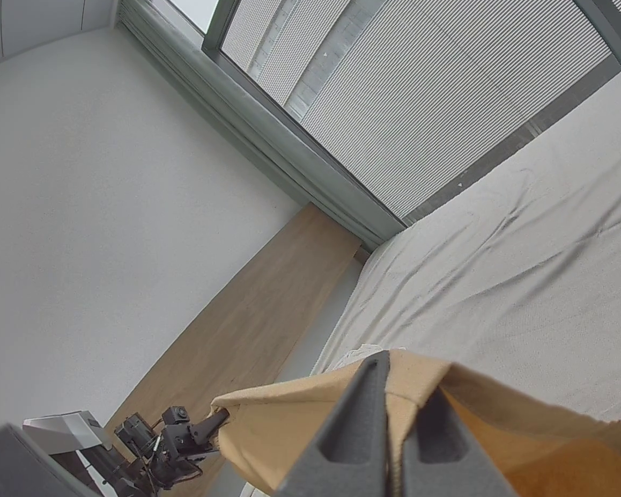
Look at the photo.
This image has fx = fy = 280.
Looking at pixel column 571, row 374 and pixel column 270, row 286, what sits nearer the lens is pixel column 571, row 374.
Measured from the camera, pixel column 211, row 320 is 1.13 m away.
The depth of pixel column 290, row 208 is 1.63 m.
Pixel column 525, row 33 lies at roughly 0.64 m from the camera.
